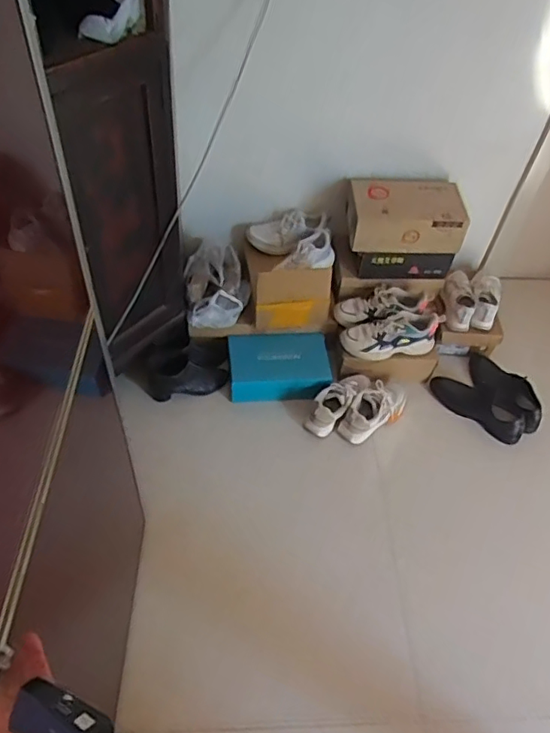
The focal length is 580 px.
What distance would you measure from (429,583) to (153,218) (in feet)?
3.859

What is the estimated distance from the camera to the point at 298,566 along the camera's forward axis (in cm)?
156.5

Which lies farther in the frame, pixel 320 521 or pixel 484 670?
pixel 320 521

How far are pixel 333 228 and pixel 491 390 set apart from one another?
2.264ft

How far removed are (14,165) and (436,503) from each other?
143.8cm

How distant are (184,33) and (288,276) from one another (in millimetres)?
678

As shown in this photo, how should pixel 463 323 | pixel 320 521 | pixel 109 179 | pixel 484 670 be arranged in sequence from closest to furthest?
pixel 109 179
pixel 484 670
pixel 320 521
pixel 463 323

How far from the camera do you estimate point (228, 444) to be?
1.690 m

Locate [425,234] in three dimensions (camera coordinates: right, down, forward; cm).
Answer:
(43.3, -37.9, 167.1)

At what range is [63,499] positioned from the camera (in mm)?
1474

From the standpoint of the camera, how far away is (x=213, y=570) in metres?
1.530

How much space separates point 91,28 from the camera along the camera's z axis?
41.39 inches

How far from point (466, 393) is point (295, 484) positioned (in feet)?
1.925

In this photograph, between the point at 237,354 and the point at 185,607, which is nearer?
the point at 185,607

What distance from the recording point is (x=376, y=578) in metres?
1.551

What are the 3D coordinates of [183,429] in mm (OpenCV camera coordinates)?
(-265, 182, 1684)

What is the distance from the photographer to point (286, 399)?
1.743 meters

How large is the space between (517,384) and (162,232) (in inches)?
44.48

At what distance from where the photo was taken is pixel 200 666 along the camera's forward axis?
138.3 centimetres

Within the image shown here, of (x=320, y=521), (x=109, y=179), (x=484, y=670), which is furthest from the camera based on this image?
(x=320, y=521)

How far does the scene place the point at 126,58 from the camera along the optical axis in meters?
1.101

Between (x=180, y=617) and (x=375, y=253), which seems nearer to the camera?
(x=180, y=617)

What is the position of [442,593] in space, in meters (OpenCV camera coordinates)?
(0.441, 0.600, 1.534)
